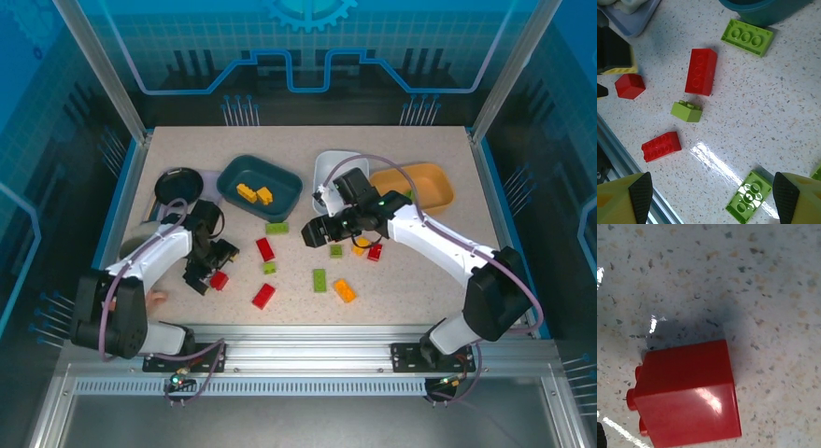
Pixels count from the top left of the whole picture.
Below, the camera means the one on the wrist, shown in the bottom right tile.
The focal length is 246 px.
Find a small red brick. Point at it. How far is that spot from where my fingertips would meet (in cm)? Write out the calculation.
Where the fingertips would meet: at (718, 436), depth ≈ 9.3 cm
Small red brick: at (685, 394), depth ≈ 9.0 cm
Ahead = object depth - fingertip depth = 9.0 - 9.3 = -0.3 cm
Right of the fingertips ≈ -1.2 cm
Down from the fingertips ≈ -1.7 cm
Total distance = sqrt(ahead^2 + right^2 + down^2) = sqrt((-0.3)^2 + (-1.2)^2 + (-1.7)^2) = 2.1 cm
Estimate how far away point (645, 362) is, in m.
0.108
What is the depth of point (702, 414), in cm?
9.6
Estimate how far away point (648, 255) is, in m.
0.094
